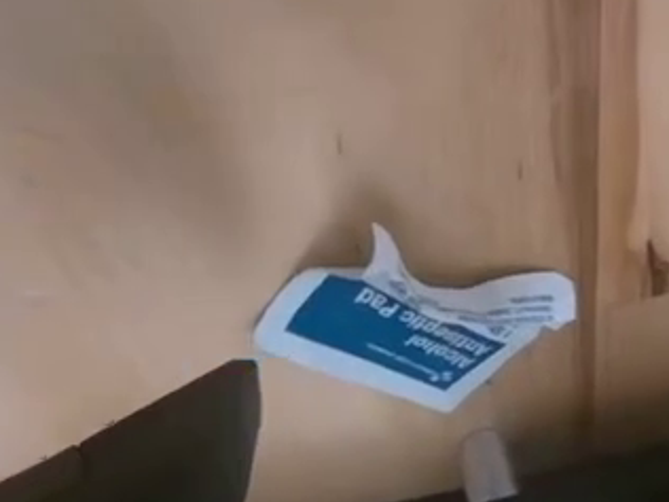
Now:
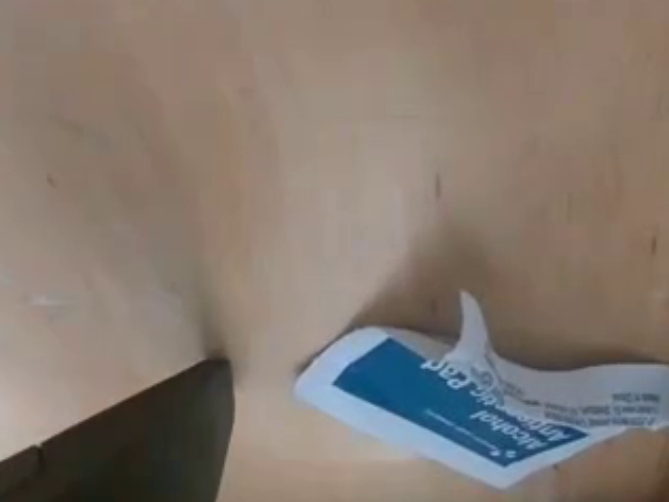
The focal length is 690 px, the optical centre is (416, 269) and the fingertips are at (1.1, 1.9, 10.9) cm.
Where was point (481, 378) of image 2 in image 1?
[400, 293]
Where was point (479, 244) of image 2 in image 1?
[383, 189]
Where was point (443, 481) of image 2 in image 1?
[397, 414]
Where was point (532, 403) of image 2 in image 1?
[446, 310]
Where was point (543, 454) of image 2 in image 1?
[474, 371]
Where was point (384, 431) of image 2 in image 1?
[337, 369]
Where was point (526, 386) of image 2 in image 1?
[439, 298]
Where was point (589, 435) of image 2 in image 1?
[507, 344]
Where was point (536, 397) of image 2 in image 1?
[449, 305]
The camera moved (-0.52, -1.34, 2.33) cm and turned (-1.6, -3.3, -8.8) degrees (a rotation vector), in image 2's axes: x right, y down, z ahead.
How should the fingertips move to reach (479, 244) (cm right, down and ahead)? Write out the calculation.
Same point in image 1: (383, 189)
Lens distortion: small
With the camera's turn undone = (383, 189) rotated by (1.6, 3.3, 8.8) degrees = (437, 168)
Shift in y = 168 - 244 = -76 px
Pixels from centre = 168 - 269 = -101 px
Depth = (focal length · move down - pixels from centre · move ahead) / shift = (690 · (-1.34) - (-101) · 2.33) / (-76) = (-924.6 - (-235.33)) / (-76) = -689.27 / (-76) = 9.1 cm
Right of the camera = (x - centre x) · depth / focal length = (479 - 416) · 9.1 / 690 = 0.8 cm
Down from the camera = (y - centre y) · depth / focal length = (244 - 269) · 9.1 / 690 = -0.3 cm
From the fingertips = (right, down, depth) - fingertips = (0.8, -0.3, 9.1) - (1.1, 1.9, 10.9) = (-0.3, -2.2, -1.8) cm
Between the fingers? no
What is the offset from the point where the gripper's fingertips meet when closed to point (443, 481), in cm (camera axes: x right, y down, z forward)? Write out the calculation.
Same point in image 1: (397, 414)
Lens distortion: small
With the camera's turn undone = (397, 414) rotated by (1.6, 3.3, 8.8) degrees = (416, 392)
Shift in y = 392 - 481 = -89 px
Pixels from centre = 392 - 269 = 123 px
Depth = (focal length · move down - pixels from centre · move ahead) / shift = (690 · (-1.34) - 123 · 2.33) / (-89) = (-924.6 - 286.59) / (-89) = -1211.19 / (-89) = 13.6 cm
Right of the camera = (x - centre x) · depth / focal length = (443 - 416) · 13.6 / 690 = 0.5 cm
Down from the camera = (y - centre y) · depth / focal length = (481 - 269) · 13.6 / 690 = 4.2 cm
From the fingertips = (right, down, depth) - fingertips = (0.5, 4.2, 13.6) - (1.1, 1.9, 10.9) = (-0.6, 2.3, 2.7) cm
Between the fingers? no
